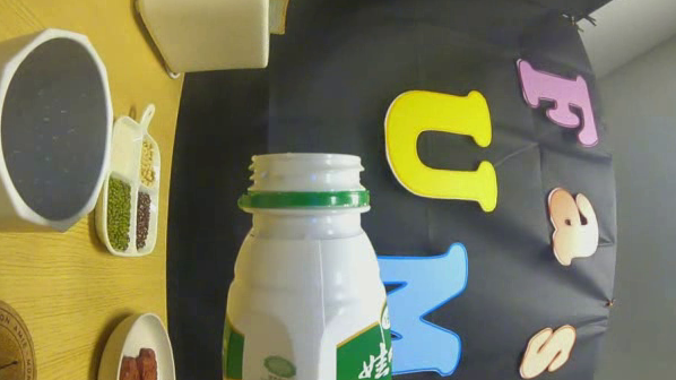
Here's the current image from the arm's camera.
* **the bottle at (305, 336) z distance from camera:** 8.7 centimeters
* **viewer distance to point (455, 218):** 84.4 centimeters
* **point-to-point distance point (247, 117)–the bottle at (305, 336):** 77.4 centimeters
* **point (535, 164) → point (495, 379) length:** 67.7 centimeters
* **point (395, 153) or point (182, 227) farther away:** point (395, 153)
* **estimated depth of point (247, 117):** 80.0 centimeters
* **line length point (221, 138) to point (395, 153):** 39.1 centimeters
